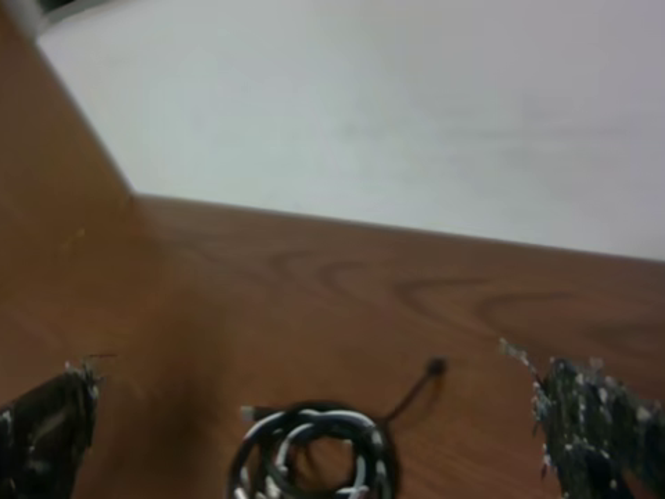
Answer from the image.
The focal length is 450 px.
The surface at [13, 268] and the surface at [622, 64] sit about 983 mm from each other.
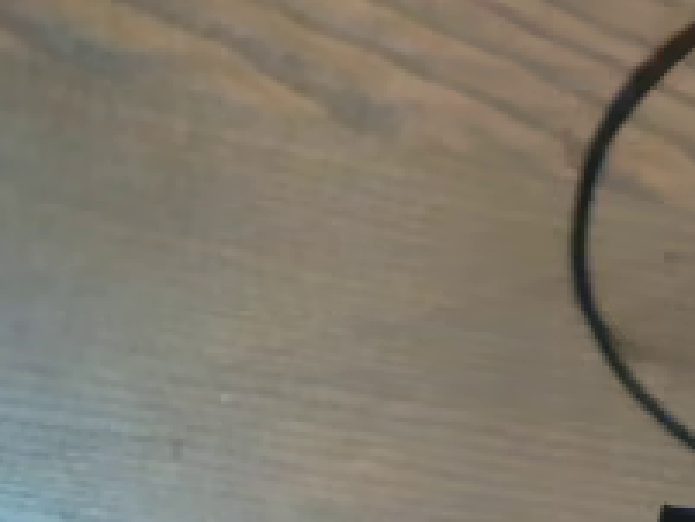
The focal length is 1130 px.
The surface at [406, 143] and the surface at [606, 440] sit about 121 mm from each other.
